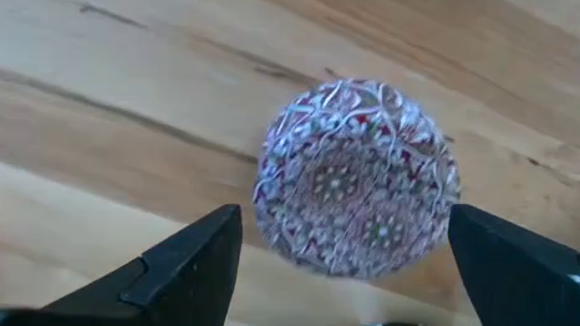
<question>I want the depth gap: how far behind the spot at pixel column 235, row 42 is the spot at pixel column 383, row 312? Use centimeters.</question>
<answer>6.8 cm</answer>
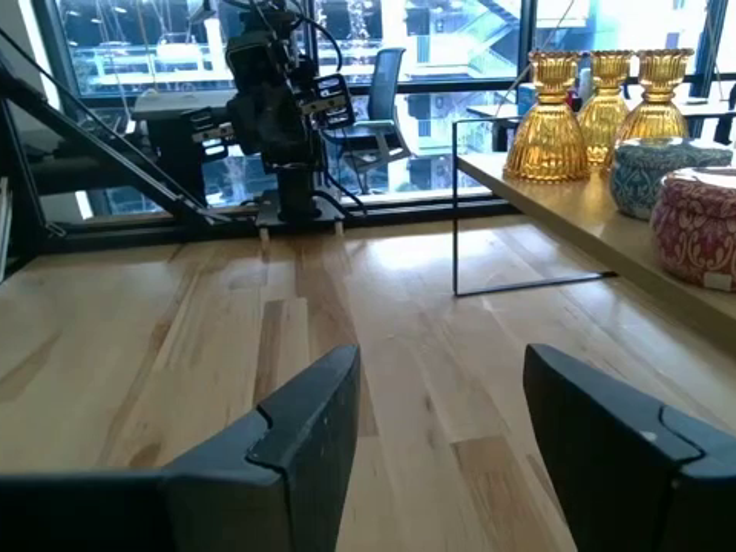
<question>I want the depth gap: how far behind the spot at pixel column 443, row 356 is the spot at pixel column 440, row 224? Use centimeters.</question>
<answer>33.6 cm</answer>
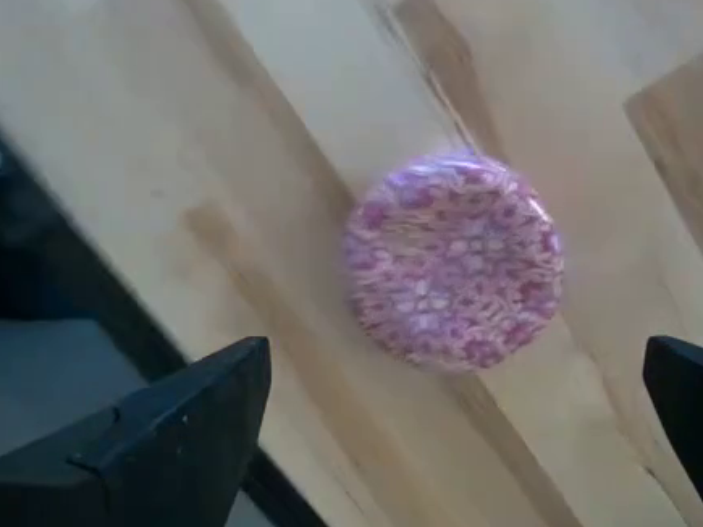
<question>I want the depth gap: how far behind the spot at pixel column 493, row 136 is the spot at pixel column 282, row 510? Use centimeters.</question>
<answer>6.9 cm</answer>
